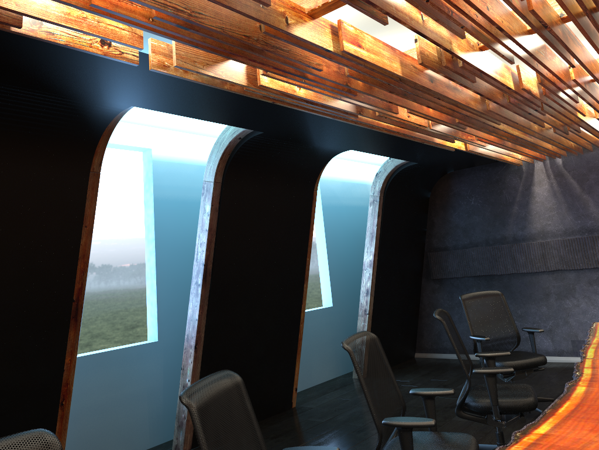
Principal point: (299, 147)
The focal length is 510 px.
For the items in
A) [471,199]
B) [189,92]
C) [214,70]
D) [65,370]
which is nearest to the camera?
[214,70]

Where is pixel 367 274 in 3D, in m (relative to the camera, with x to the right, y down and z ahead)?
(1.03, 1.93, 7.84)

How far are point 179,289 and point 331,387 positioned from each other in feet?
9.27

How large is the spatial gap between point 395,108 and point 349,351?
2.15 meters

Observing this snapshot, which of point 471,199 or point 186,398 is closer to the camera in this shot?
point 186,398

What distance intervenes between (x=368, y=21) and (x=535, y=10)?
1561 mm

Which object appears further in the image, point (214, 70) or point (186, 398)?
point (214, 70)

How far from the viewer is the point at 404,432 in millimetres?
2828

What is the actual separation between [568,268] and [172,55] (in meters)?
6.84

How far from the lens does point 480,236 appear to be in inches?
332

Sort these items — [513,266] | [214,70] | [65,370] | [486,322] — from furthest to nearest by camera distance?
[513,266], [486,322], [65,370], [214,70]

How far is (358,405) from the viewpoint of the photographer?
623 cm

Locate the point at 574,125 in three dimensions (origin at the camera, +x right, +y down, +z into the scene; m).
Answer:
(3.10, -0.26, 5.79)

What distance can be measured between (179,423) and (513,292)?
537 cm

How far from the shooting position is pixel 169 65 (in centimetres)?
317

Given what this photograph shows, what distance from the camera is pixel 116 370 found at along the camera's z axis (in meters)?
5.33

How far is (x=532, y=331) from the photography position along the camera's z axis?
550 centimetres

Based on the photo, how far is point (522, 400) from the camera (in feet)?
12.5

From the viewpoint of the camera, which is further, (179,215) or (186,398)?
(179,215)

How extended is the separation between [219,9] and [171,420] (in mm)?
4890

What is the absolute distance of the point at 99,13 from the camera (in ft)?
7.78

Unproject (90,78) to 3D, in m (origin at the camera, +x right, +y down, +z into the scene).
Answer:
(-1.39, -0.46, 3.41)

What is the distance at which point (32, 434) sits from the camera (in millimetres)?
1783
